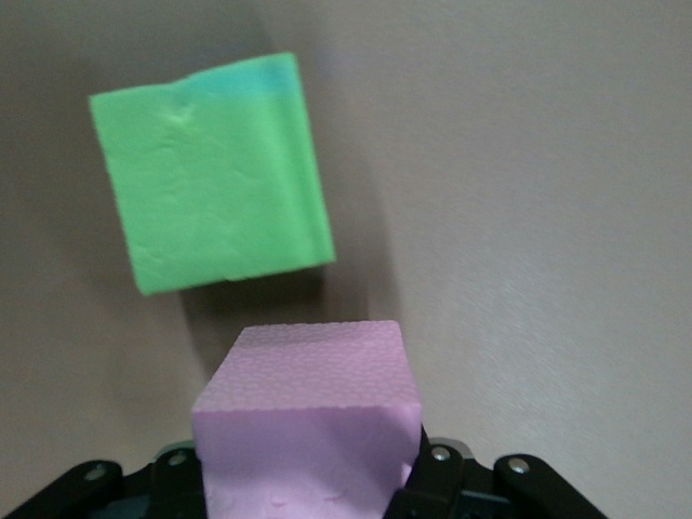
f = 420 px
Question: Please check if the green block seen at (210, 154)'s width goes beyond 2 cm. (Y/N)
Answer: Y

Question: how far away is the green block seen at (210, 154) from the camera in this shot
Tell me briefly.
Answer: It's roughly 11.6 cm from the lens.

Question: What is the distance between the camera and the pale lilac-pink block seen at (306, 418)? Tell me briefly.
Answer: I'd estimate 10.4 cm.

